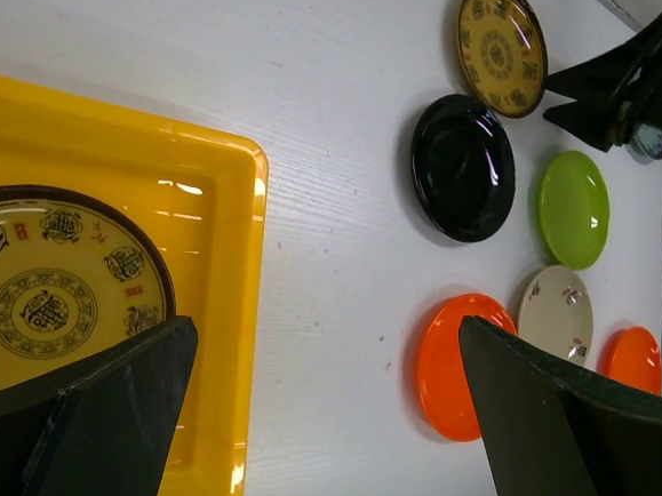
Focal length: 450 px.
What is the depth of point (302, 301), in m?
0.372
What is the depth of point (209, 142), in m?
0.270
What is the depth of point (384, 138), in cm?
41.8
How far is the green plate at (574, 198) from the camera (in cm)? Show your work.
Physical size: about 14.9 cm
Opposite edges: (573, 151), (573, 269)
Apparent size = 269 - 151 = 118 px
Depth = focal length * physical size / apparent size = 450 * 14.9 / 118 = 56.8 cm
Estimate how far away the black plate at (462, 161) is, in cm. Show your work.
Physical size: about 14.8 cm
Opposite edges: (463, 95), (463, 241)
Apparent size = 241 - 95 = 146 px
Depth = focal length * physical size / apparent size = 450 * 14.8 / 146 = 45.6 cm
